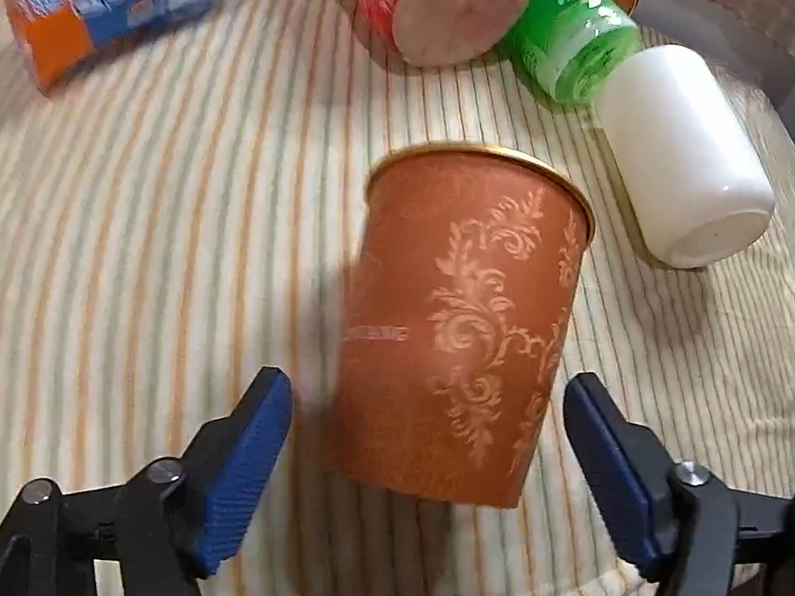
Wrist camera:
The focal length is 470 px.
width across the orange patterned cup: 6 centimeters.
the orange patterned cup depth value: 11 centimeters.
